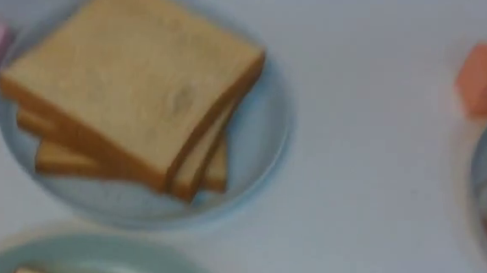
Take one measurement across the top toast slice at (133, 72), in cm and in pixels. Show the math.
Physical span: about 10.9 cm
Edges: (69, 19), (204, 132)
Apparent span = sqrt((204 - 69)^2 + (132 - 19)^2) = 176 px
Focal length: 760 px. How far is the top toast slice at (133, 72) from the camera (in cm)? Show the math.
Depth = focal length * physical span / apparent span = 760 * 10.9 / 176 = 47.1 cm
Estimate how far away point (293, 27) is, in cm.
57.2
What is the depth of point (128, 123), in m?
0.43
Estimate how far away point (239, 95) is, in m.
0.48
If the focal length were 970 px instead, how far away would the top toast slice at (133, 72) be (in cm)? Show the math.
Depth = focal length * physical span / apparent span = 970 * 10.9 / 176 = 60.1 cm
